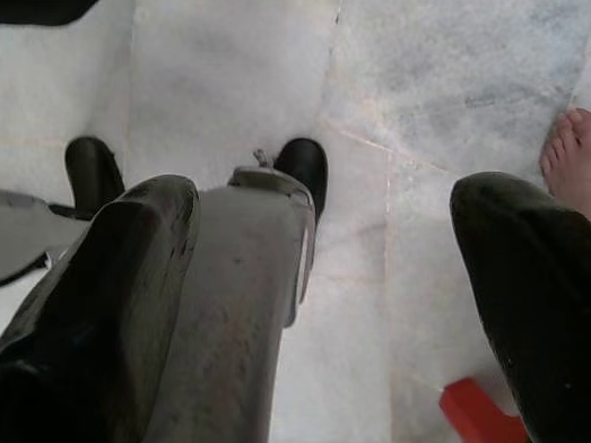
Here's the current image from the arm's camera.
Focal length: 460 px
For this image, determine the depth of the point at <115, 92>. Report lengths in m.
0.606 m.
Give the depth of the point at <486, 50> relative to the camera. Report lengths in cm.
59.2 cm.
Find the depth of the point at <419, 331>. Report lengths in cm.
64.1 cm.
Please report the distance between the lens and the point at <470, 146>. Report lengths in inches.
23.9 in.
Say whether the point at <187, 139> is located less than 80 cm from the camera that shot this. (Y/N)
Y.
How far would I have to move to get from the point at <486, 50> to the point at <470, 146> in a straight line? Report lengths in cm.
12.5 cm.
